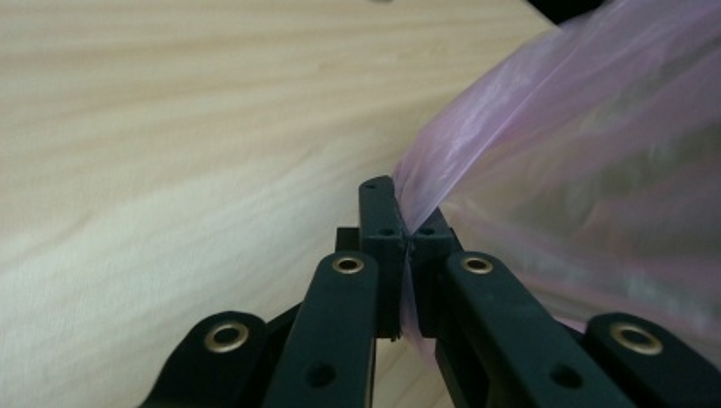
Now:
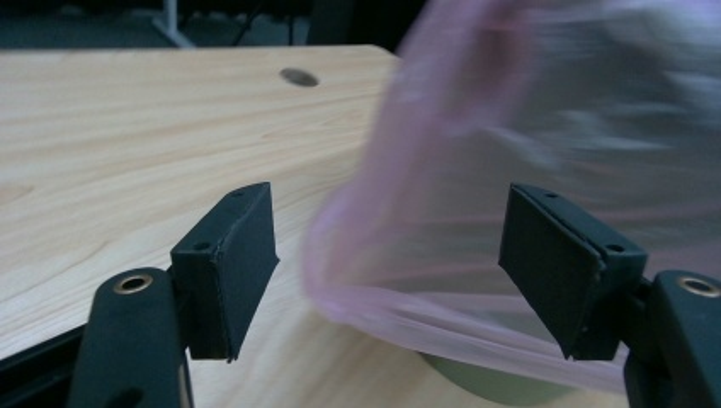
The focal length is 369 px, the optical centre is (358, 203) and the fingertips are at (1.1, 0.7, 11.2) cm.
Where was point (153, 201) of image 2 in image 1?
[163, 154]
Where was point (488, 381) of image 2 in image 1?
out of view
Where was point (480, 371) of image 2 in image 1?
out of view
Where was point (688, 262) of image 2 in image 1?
out of view
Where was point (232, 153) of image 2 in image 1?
[277, 89]
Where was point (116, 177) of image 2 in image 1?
[115, 113]
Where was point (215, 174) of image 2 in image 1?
[251, 119]
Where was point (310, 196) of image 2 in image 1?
[377, 163]
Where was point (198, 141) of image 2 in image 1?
[233, 68]
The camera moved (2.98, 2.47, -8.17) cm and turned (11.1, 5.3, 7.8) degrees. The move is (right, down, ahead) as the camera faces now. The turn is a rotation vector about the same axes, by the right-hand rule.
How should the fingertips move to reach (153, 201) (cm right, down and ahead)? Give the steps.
In image 1: (163, 154)
Lens distortion: small
Without the rotation = (163, 154) rotated by (-11.1, -5.3, -7.8) degrees = (117, 256)
Shift in y = 256 − 201 = 55 px
Pixels from centre = 256 − 203 = 53 px
Depth = (focal length × move down − pixels from centre × move ahead) ÷ shift = (369 × 2.47 − 53 × (-8.17)) ÷ 55 = (911.43 − (-433.01)) ÷ 55 = 1344.44 ÷ 55 = 24.4 cm
Right of the camera = (x − centre x) × depth ÷ focal length = (153 − 358) × 24.4 ÷ 369 = -13.6 cm
Down from the camera = (y − centre y) × depth ÷ focal length = (201 − 203) × 24.4 ÷ 369 = -0.1 cm
Offset = (right, down, depth) − fingertips = (-13.6, -0.1, 24.4) − (1.1, 0.7, 11.2) = (-14.7, -0.8, 13.2) cm
Between the fingers? no
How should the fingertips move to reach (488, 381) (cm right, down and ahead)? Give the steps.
In image 1: out of view, so can't triangulate
Depth by eye ≈ 20.8 cm
Right of the camera = (x − centre x) × depth ÷ focal length = (488 − 358) × 20.8 ÷ 369 = 7.3 cm
Down from the camera = (y − centre y) × depth ÷ focal length = (381 − 203) × 20.8 ÷ 369 = 10.0 cm
Offset = (right, down, depth) − fingertips = (7.3, 10.0, 20.8) − (1.1, 0.7, 11.2) = (6.2, 9.3, 9.6) cm
Between the fingers? no
